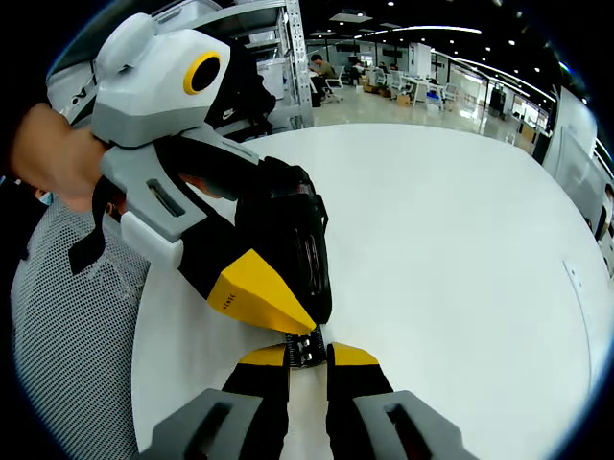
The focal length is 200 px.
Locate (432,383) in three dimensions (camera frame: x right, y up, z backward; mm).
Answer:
(83, -94, -94)

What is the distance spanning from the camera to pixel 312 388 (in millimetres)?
108

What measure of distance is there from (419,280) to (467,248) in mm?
70

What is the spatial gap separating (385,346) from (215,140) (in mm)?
196

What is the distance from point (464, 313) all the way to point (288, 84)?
49.60 inches

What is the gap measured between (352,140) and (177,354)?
387 mm

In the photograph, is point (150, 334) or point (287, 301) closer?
point (287, 301)

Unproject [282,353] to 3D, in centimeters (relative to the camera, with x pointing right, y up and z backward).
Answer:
(-1.3, -5.3, -8.8)

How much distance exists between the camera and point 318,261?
0.11m

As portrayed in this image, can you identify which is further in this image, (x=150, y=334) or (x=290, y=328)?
(x=150, y=334)

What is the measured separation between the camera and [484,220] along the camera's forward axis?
0.560ft

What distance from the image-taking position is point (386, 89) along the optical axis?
315.5 cm

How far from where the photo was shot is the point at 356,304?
0.14 m

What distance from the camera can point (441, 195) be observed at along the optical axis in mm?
202

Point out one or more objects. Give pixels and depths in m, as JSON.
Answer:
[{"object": "case", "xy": [289, 241], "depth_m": 0.104}]

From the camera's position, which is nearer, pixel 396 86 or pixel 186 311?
pixel 186 311

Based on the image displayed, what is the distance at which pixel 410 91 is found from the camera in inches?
112.22

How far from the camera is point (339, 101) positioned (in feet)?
10.10
